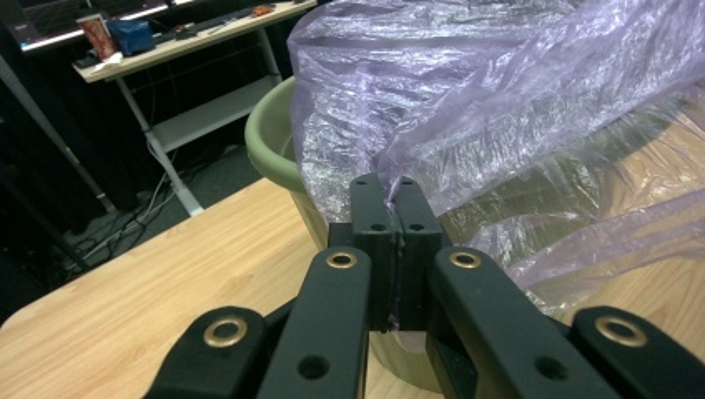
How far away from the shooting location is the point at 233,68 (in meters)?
2.014

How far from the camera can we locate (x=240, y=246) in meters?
0.437

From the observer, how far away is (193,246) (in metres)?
0.457

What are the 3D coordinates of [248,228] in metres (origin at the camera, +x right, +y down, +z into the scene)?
(-0.134, 0.037, 0.466)

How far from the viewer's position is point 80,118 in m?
1.666

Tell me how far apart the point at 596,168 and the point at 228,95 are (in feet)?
6.829

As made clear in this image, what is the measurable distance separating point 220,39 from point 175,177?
30.19 inches

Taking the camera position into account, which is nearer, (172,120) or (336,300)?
(336,300)

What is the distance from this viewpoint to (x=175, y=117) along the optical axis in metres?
1.826

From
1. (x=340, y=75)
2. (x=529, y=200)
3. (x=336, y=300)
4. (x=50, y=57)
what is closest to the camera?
(x=336, y=300)

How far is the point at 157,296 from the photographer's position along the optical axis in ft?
1.300

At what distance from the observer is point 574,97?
146 millimetres

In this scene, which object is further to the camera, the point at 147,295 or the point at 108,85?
the point at 108,85

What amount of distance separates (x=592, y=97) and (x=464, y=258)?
4.52 inches

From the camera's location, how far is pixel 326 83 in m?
0.178

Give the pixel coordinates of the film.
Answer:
(501, 100)

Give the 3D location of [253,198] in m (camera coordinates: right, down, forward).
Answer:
(-0.143, -0.002, 0.522)

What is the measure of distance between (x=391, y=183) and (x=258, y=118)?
0.378ft
